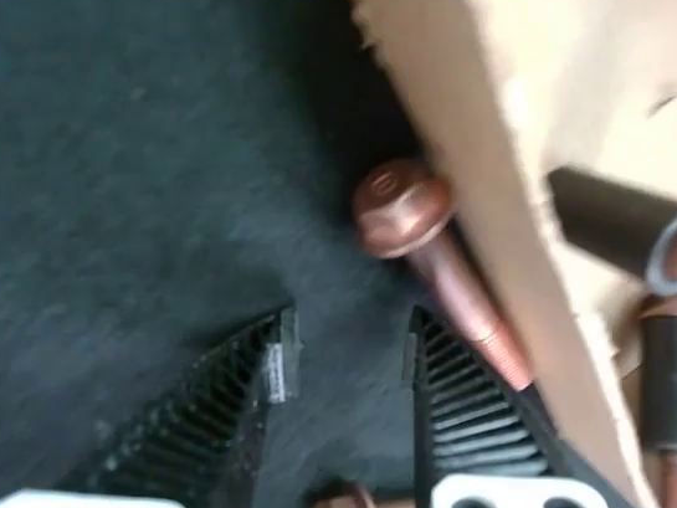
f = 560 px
[request] Out of the spot at (367,371) and the spot at (675,281), which one is the farther away?
[reply] the spot at (367,371)
[request] Compared with the spot at (78,303), is the spot at (649,452) closer to the camera?
[reply] nope
[request] What's the z-distance of the spot at (188,365) from the camera?
[reply] ~118 mm
[request] am i right that the spot at (478,376) is further from camera than the spot at (585,173)
[reply] nope
[request] What's the 3D distance the spot at (188,365) to the spot at (478,376)?
[reply] ~60 mm
